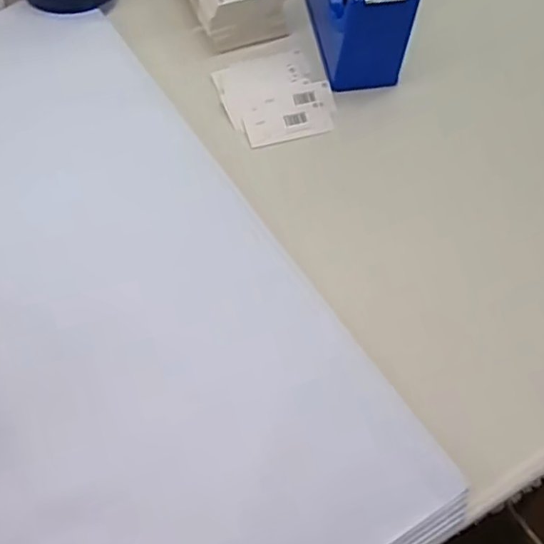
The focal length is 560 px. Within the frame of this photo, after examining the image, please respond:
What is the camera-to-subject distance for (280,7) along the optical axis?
2.153 feet

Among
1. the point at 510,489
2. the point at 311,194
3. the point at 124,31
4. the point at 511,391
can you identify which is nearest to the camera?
the point at 510,489

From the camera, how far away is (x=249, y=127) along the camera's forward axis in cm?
60.5

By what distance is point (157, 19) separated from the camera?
27.44 inches

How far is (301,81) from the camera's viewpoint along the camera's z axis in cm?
64.7

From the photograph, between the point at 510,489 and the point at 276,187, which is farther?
the point at 276,187

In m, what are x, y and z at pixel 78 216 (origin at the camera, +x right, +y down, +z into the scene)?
(-0.187, -0.054, 0.533)

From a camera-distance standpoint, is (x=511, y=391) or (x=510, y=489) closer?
(x=510, y=489)

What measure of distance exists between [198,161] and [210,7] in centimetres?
19.8

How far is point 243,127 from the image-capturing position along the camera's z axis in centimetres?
60.5

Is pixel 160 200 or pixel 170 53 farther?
pixel 170 53

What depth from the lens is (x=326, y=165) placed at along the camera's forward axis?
619 mm

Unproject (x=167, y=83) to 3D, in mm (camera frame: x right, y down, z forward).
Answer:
(-119, -212, 641)

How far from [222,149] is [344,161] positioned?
0.134 meters

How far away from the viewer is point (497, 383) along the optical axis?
0.555m

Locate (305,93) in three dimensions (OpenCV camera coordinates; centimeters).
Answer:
(3.5, -19.5, 63.7)

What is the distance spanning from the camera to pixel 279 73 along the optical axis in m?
0.649

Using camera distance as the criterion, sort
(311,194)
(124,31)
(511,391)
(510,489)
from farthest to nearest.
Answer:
1. (124,31)
2. (311,194)
3. (511,391)
4. (510,489)

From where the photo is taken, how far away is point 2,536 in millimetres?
393

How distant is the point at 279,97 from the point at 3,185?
11.94 inches

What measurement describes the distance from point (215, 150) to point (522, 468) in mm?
416

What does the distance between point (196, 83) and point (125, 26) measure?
0.448ft

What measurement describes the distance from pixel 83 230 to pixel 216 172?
0.141 m
